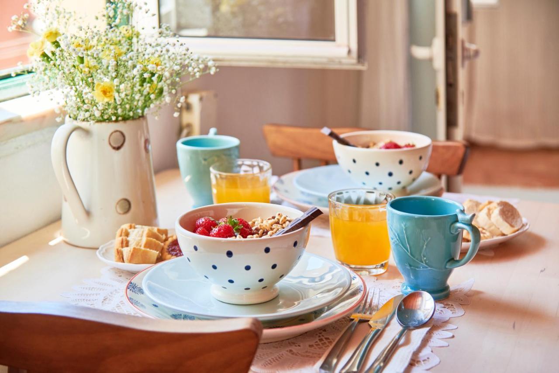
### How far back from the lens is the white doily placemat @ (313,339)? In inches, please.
~39.3 inches

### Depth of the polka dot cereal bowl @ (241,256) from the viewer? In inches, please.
~39.2 inches

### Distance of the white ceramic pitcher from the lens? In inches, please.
~49.8 inches

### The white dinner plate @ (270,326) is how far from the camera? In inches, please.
~39.1 inches

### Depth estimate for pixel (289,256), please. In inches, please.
~40.2 inches

